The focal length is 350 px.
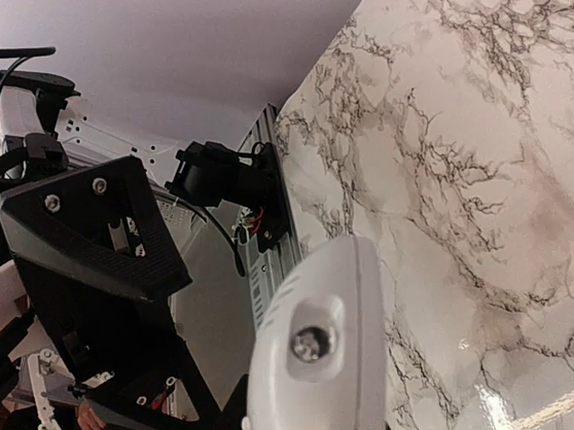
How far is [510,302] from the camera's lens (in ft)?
0.646

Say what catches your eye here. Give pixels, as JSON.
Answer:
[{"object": "remote", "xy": [323, 365]}]

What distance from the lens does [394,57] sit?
0.376m

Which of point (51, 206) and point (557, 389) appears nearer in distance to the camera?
point (51, 206)

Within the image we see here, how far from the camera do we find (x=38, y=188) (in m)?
0.112

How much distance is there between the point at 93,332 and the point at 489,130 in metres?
0.305

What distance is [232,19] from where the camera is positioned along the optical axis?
21.07 inches

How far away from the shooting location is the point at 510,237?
8.30 inches

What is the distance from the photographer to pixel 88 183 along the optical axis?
126 millimetres

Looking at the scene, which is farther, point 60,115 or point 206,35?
point 206,35

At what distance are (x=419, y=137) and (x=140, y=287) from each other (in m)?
0.292

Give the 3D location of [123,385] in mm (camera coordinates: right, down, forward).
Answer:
(-82, 86, 152)

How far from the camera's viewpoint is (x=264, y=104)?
68.0 cm

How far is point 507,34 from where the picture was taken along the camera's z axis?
24.2 cm

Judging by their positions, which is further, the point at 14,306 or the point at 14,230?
the point at 14,306

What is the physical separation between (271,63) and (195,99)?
0.163 m

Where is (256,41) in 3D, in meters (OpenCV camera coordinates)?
(-0.054, -0.305, 0.574)

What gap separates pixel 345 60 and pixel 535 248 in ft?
1.252
